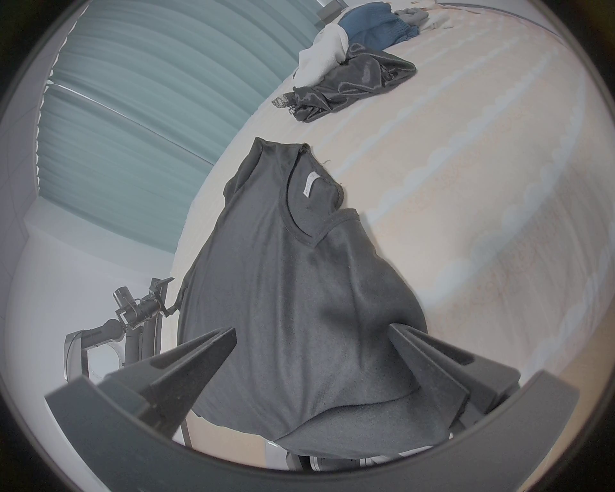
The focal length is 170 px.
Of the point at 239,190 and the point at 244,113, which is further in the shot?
the point at 244,113

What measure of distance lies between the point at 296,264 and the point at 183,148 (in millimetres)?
1743

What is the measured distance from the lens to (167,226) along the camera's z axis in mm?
1770

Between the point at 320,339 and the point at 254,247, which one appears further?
the point at 254,247

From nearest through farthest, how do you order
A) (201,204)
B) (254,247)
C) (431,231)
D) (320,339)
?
1. (431,231)
2. (320,339)
3. (254,247)
4. (201,204)

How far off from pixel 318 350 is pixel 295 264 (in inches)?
3.29

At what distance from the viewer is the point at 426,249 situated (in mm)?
98

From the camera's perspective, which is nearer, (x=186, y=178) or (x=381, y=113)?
(x=381, y=113)

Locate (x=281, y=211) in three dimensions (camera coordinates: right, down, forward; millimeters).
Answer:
(-33, -44, 207)

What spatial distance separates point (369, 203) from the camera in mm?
141

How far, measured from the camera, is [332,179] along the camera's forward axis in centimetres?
17.6

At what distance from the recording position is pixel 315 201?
0.174 metres

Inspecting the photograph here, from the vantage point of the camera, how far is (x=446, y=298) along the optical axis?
0.080 m

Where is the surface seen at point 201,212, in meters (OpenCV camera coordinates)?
(-0.521, -0.167, 0.726)

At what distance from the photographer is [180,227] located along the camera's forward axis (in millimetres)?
1877

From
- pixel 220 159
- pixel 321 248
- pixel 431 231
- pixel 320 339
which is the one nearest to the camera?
pixel 431 231

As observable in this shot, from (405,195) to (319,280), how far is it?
0.331 feet

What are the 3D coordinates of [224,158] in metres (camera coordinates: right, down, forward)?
(-0.501, -0.533, 0.874)

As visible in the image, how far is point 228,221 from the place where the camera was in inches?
13.59

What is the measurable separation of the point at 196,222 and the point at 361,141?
843 mm

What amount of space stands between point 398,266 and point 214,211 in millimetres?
573

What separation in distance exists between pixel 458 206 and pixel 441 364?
101mm

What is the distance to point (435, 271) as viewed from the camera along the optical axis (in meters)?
0.090
